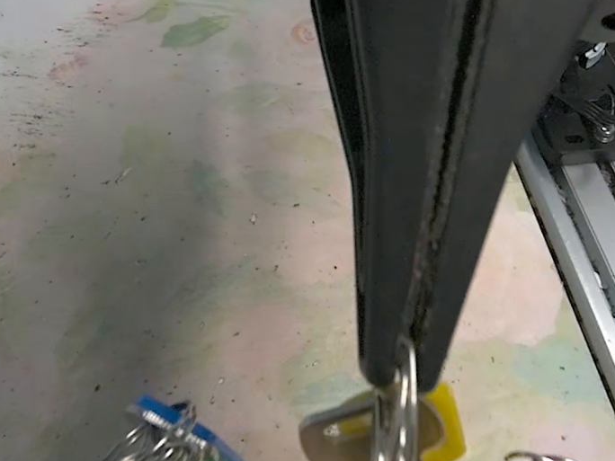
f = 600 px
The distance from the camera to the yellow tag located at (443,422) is 99 mm.
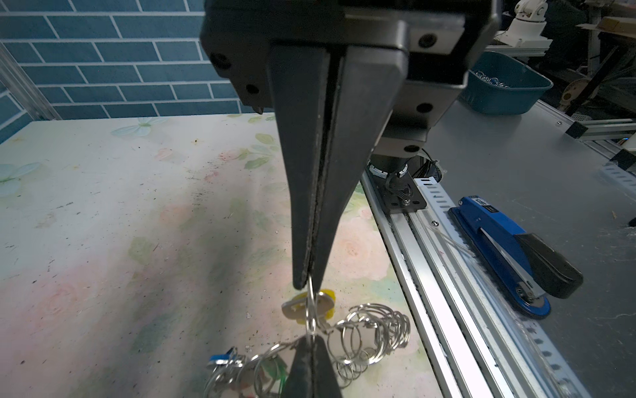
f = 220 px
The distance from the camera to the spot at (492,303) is 262 mm.
